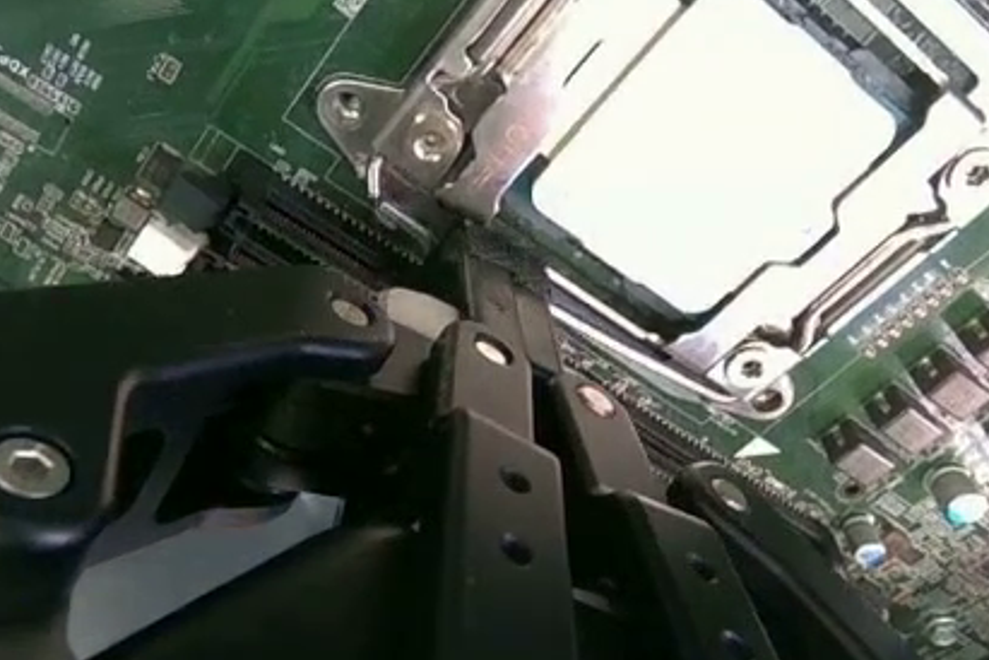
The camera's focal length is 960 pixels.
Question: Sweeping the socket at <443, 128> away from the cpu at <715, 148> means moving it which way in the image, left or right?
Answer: left

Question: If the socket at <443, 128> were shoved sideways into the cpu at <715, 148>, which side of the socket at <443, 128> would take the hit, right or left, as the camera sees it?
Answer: right

